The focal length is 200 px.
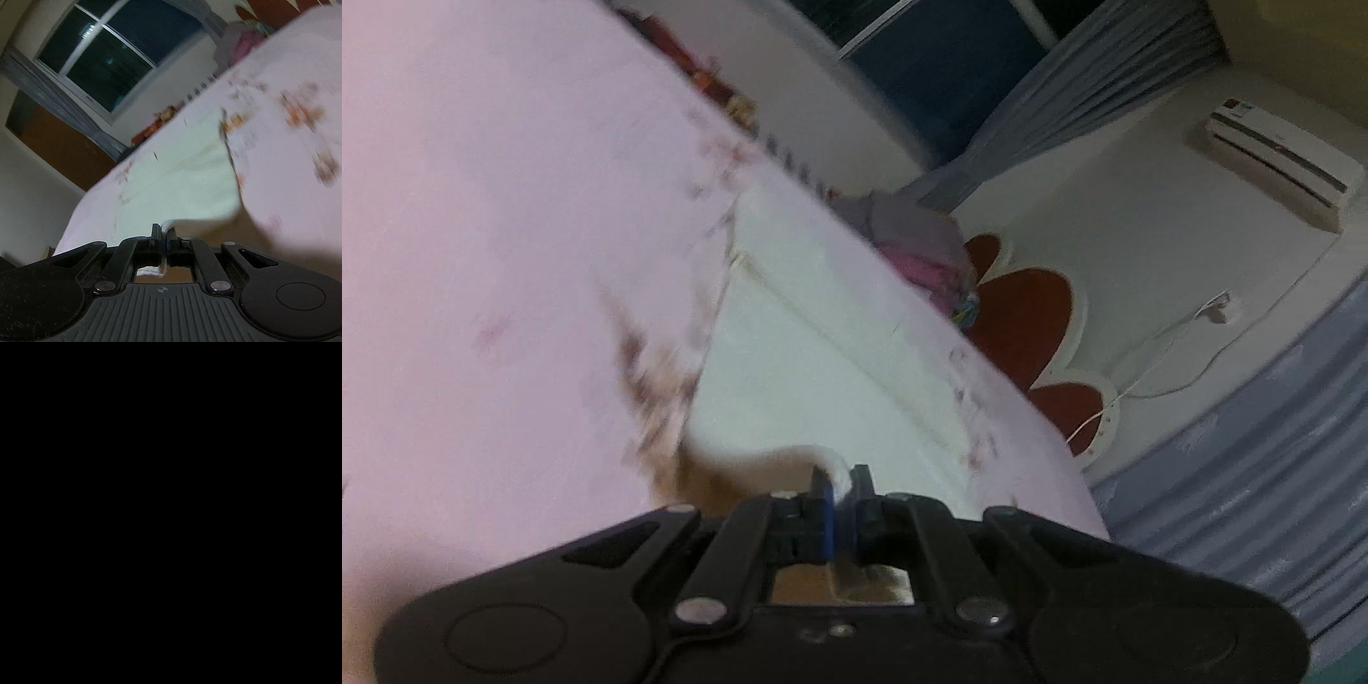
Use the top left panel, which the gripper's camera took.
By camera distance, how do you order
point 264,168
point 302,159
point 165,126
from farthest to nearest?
point 165,126
point 264,168
point 302,159

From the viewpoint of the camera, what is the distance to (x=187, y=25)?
5.540 feet

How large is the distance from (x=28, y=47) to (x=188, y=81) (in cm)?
215.7

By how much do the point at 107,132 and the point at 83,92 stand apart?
614mm

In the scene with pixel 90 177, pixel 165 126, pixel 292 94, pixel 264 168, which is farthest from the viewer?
pixel 90 177

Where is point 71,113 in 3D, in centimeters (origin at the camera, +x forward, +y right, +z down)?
(203.3, -116.8, -70.2)

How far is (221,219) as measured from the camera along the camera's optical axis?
29.3 centimetres

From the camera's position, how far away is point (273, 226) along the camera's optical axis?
217 millimetres

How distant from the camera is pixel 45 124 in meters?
2.164

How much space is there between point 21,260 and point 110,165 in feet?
5.641

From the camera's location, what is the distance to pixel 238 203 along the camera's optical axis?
287mm

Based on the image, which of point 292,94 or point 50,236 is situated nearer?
point 292,94

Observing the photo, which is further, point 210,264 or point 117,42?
point 117,42

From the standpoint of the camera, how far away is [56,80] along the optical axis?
1.976m

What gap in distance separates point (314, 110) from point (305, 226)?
21.2cm

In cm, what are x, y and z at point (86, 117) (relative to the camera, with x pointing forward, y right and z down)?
(214.3, -101.4, -66.0)

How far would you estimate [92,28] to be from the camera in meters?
1.677

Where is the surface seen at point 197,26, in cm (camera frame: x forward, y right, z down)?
(169.3, 29.8, -157.5)

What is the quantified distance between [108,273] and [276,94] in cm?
47.3

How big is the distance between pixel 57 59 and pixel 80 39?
38.9cm

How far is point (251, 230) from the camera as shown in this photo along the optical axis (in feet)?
0.786

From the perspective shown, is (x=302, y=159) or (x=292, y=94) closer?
(x=302, y=159)

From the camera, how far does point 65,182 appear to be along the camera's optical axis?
2631mm
